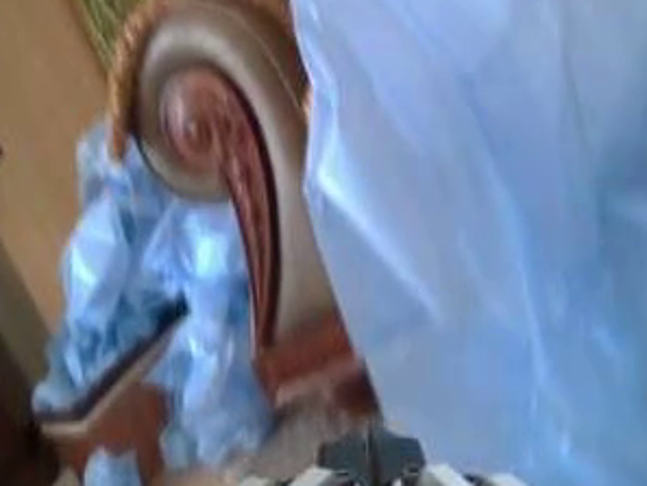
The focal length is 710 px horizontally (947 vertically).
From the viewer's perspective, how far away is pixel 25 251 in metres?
2.423

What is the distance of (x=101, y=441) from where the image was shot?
1548 millimetres

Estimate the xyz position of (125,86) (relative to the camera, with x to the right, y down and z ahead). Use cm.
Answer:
(-31.0, -18.4, 110.5)

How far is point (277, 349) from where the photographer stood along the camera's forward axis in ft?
3.961

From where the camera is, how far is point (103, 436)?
60.91 inches

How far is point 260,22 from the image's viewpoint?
1.044 meters

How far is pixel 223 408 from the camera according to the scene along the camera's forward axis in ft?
4.514

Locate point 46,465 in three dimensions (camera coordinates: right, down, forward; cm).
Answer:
(-80.6, 48.5, 206.5)

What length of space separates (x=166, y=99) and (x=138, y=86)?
52mm

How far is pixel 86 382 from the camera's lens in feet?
5.278

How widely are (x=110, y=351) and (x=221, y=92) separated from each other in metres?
0.735

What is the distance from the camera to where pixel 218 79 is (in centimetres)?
107.7

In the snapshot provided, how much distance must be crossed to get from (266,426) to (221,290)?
0.769ft

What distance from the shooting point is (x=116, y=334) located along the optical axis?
1.624m

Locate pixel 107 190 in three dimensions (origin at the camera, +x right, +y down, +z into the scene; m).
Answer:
(-0.506, -0.092, 1.658)
